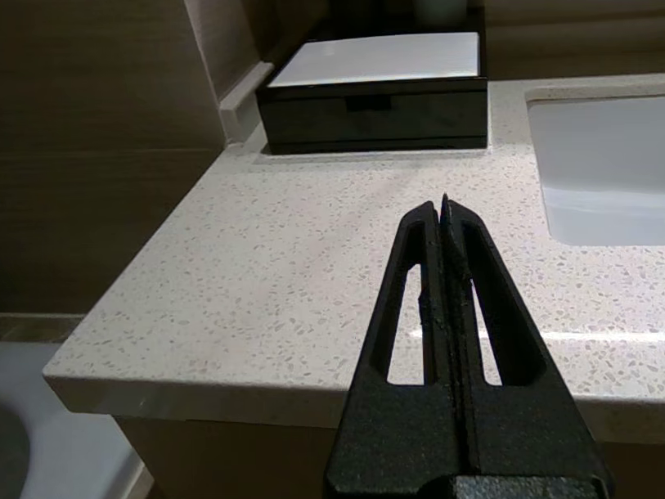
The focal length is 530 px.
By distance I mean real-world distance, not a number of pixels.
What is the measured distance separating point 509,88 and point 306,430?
45.9 centimetres

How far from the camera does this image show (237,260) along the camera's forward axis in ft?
1.342

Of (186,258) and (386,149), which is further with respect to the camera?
(386,149)

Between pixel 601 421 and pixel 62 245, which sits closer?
pixel 601 421

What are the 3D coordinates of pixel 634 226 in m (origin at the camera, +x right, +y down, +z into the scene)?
(0.352, -0.027, 0.581)

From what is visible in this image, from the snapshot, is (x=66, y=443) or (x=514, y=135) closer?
(x=514, y=135)

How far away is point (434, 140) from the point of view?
495 millimetres

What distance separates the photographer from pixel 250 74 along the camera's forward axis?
63.0cm

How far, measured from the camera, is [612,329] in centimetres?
28.8

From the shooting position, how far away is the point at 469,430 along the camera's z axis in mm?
75

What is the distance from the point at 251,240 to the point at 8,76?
0.363m

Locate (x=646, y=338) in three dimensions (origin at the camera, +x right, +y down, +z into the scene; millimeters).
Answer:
(176, 50, 278)

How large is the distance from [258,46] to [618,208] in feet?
1.587

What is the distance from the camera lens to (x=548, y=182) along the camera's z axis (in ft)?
2.064

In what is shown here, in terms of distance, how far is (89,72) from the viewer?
0.565 m

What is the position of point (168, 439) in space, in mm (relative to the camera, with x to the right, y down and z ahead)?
(-116, 136, 395)

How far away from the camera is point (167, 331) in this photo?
0.361 m

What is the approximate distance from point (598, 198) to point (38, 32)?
25.06 inches

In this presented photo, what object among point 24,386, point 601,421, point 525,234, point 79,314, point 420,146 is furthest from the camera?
point 79,314

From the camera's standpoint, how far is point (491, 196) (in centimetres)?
42.1

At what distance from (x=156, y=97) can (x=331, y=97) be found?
0.193 metres

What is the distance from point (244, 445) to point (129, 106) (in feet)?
1.253

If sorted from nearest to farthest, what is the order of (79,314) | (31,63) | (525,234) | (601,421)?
(601,421)
(525,234)
(31,63)
(79,314)
